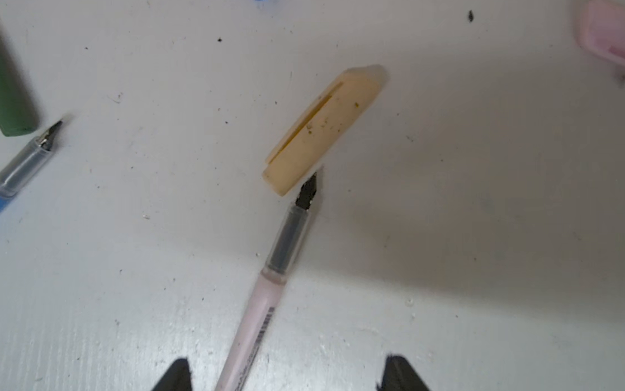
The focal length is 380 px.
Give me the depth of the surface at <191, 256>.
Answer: 16.9 centimeters.
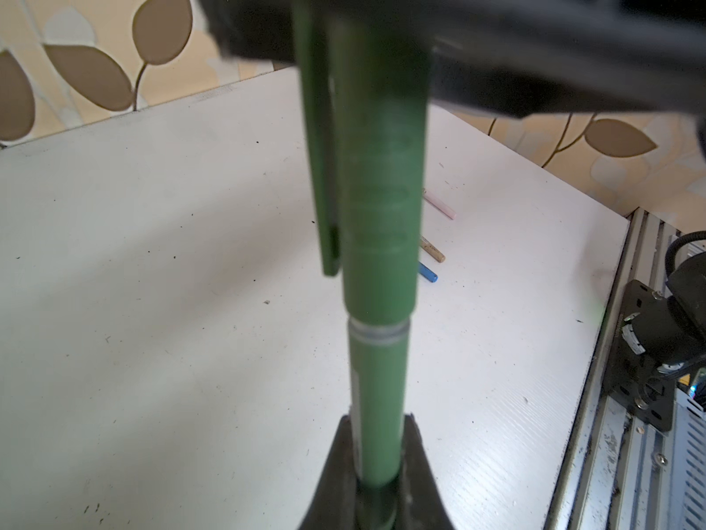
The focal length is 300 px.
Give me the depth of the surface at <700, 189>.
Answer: 45.5 centimeters.
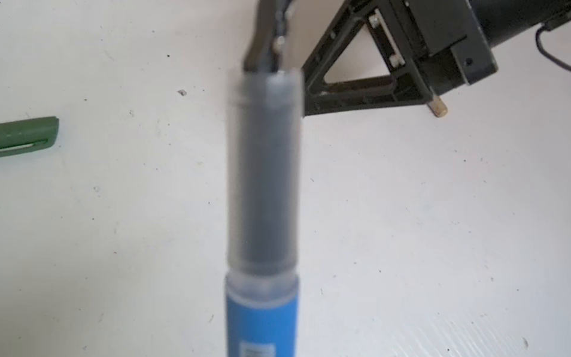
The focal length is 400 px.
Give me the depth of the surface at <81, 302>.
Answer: 20.2 centimeters.
